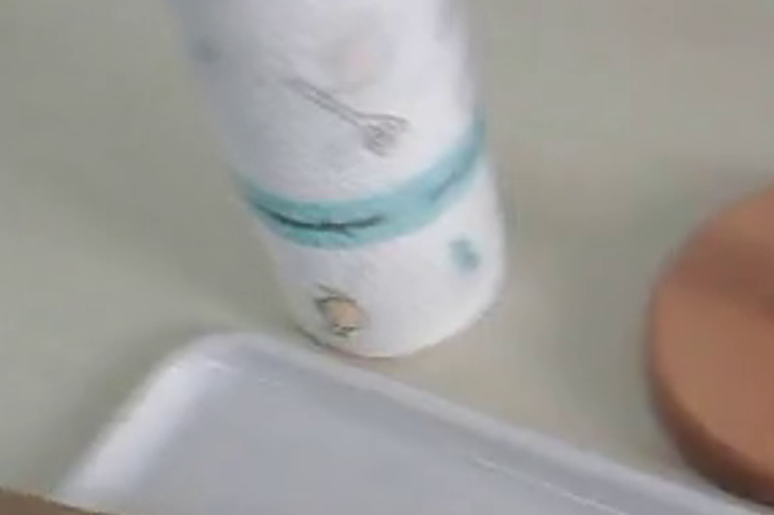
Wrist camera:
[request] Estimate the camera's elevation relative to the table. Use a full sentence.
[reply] The camera is 35.6 cm above the table.
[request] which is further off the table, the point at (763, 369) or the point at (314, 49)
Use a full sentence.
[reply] The one that's higher is the point at (314, 49).
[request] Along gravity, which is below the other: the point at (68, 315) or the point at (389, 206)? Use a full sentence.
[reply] Of the point at (68, 315) and the point at (389, 206), the point at (68, 315) is lower.
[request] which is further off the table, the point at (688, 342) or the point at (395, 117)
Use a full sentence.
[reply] The one that's higher is the point at (395, 117).
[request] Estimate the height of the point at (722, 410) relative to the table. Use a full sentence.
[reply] Measured up from the table, the point at (722, 410) is at 2.0 cm.
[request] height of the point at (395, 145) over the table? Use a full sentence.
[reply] The point at (395, 145) is 9.3 cm above the table.
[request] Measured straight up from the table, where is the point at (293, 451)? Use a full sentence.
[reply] The point at (293, 451) is 0.0 cm above the table.
